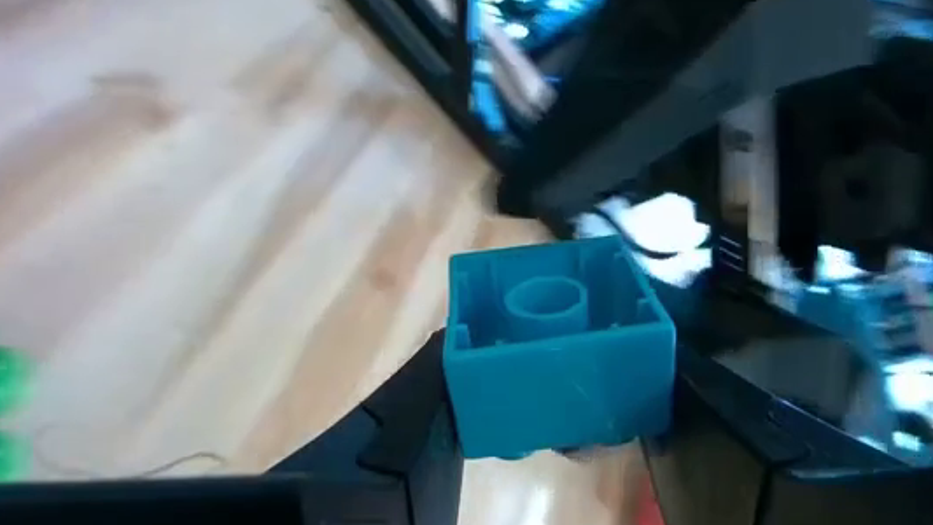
sensor-to-blue brick at (541, 345) distance: 8 centimetres
the blue brick at (541, 345) measured width: 3 centimetres
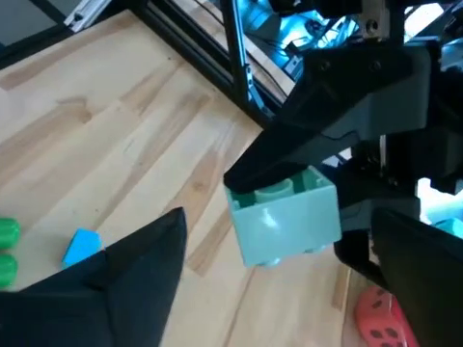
sensor-to-light blue square brick at (285, 216) distance: 9 centimetres
the light blue square brick at (285, 216) measured width: 3 centimetres
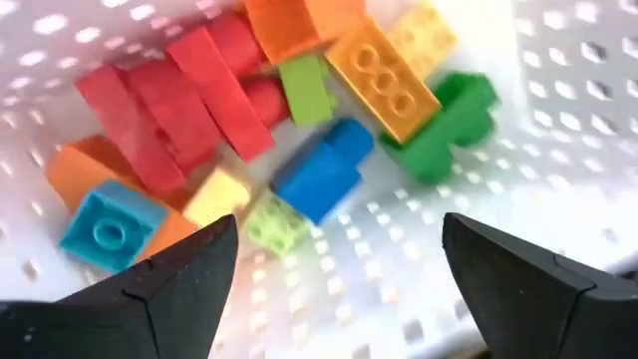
sensor-to-small red plastic brick at (118, 110) distance: 15 centimetres
the small red plastic brick at (118, 110) measured width: 2 centimetres
